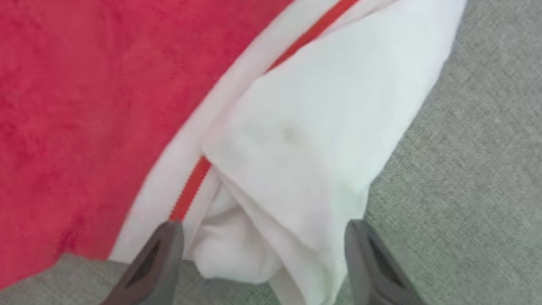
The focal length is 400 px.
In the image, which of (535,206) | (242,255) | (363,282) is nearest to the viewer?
(363,282)

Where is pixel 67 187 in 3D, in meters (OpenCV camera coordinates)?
(-0.059, 0.010, 0.111)

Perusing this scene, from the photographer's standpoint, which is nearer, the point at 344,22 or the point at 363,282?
the point at 363,282

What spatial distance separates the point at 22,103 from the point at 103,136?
2.5cm

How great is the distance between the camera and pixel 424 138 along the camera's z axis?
0.15 m

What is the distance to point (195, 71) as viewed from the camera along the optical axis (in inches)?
4.72

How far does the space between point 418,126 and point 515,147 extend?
0.146ft

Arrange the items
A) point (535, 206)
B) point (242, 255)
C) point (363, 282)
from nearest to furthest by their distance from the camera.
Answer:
point (363, 282) < point (242, 255) < point (535, 206)

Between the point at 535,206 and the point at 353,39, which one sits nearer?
the point at 353,39

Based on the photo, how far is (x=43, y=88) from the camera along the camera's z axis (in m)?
0.11

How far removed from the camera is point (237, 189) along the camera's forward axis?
4.14 inches

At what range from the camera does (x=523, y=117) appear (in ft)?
0.52

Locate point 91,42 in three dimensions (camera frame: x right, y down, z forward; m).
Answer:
(-0.053, -0.032, 0.115)

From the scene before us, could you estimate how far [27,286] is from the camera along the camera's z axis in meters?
0.12

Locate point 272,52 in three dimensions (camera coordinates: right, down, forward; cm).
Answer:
(0.0, -2.9, 11.6)

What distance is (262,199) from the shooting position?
0.342ft

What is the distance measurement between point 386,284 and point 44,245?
0.304ft

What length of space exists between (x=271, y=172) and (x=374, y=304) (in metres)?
0.04

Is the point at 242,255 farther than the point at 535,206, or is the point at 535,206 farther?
the point at 535,206

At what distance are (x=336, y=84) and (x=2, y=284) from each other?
0.360ft

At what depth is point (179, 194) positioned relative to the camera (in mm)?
106

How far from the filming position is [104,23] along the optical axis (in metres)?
0.12
